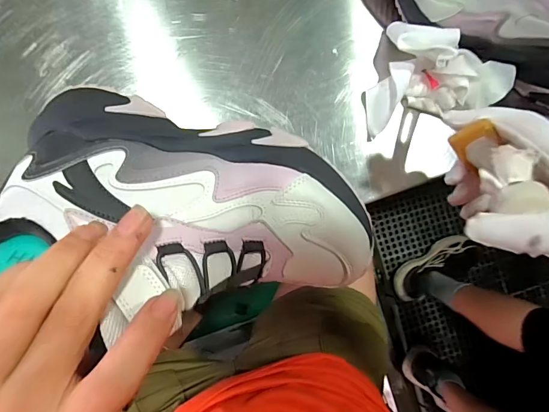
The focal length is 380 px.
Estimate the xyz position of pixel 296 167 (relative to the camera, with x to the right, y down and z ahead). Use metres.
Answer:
(0.013, -0.023, 0.223)

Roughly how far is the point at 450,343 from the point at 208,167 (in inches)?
45.26

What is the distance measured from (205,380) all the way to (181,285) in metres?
0.30

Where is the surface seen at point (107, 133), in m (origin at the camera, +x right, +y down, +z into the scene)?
(-0.097, -0.042, 0.218)

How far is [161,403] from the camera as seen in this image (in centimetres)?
43.7

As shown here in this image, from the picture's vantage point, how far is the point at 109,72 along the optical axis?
30.0cm

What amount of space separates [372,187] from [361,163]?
0.02m

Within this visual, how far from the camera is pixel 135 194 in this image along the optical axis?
204mm

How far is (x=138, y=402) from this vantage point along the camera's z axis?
1.457 ft

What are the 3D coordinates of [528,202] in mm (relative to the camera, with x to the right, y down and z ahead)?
(147, -2, 217)

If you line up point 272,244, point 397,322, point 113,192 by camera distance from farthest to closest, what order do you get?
point 397,322 → point 272,244 → point 113,192

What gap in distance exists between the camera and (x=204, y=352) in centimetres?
86.5

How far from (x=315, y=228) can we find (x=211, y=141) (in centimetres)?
8.2

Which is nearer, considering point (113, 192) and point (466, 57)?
point (113, 192)

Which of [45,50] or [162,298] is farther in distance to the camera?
[45,50]

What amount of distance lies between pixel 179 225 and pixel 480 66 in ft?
0.89

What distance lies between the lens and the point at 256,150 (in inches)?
8.81

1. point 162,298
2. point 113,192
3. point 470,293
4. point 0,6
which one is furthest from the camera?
point 470,293

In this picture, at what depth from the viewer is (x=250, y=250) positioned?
221 millimetres

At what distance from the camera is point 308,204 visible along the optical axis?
222 mm

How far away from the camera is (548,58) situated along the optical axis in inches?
11.67

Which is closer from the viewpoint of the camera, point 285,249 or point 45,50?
point 285,249

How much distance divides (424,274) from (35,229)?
1.01 m
